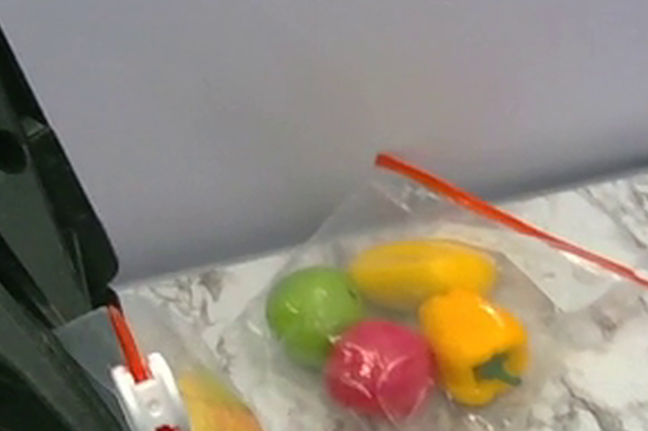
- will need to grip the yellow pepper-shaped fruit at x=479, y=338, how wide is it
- 6.8 cm
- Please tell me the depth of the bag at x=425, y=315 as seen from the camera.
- 67.6 cm
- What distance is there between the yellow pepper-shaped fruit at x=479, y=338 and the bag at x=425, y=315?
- 5.1 cm
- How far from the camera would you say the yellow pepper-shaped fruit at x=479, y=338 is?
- 64.0 cm
